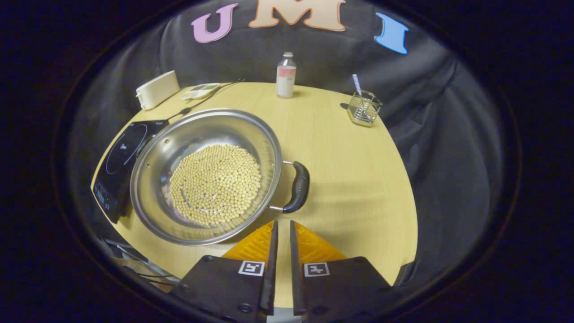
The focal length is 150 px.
Question: What's the depth of the wooden table at (358, 170) in this frame? Roughly is fine. Reply in plain English.
Answer: About 11 in.

Question: For this image, determine the depth of the spot at (222, 250). Roughly is fine. Reply in plain English.
Answer: The camera is 7 in from the spot at (222, 250).

Question: Estimate the camera's range to the spot at (235, 149). Roughly is fine. Reply in plain English.
Answer: Looks like 11 in.

Question: Find the distance between the spot at (332, 232) and the camera. Roughly is fine. Reply in plain English.
Answer: 8 in from the camera.

